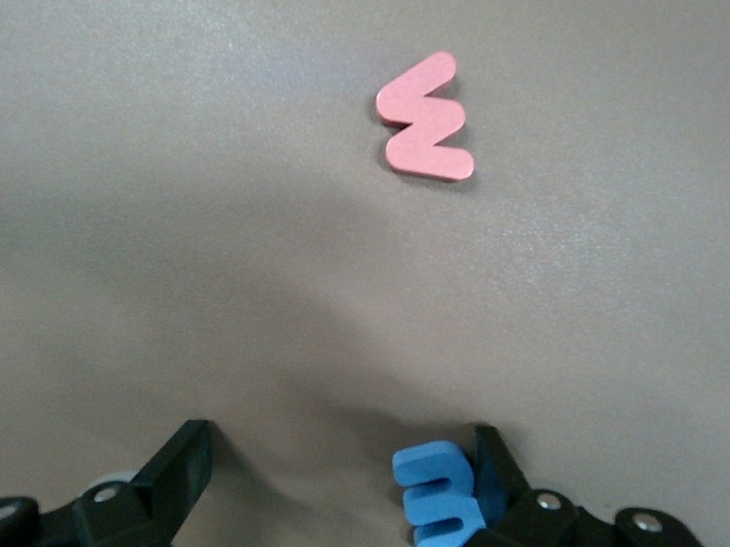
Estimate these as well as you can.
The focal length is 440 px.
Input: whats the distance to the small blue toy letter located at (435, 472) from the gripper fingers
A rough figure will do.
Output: About 4 cm from the small blue toy letter located at (435, 472).
